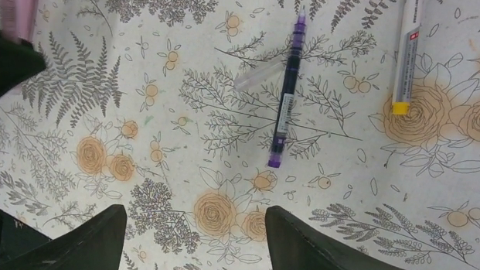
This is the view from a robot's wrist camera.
The yellow cap at (400, 107) lies ahead of the gripper tips, along the gripper axis, by 10 cm.
The white pen at (411, 22) lies ahead of the gripper tips, along the gripper axis, by 13 cm.
To be in line with the white pen at (411, 22), the fingertips should slide 14 cm to the right.
Taken left-right from the claw, the yellow cap at (400, 107) is located 14 cm to the right.
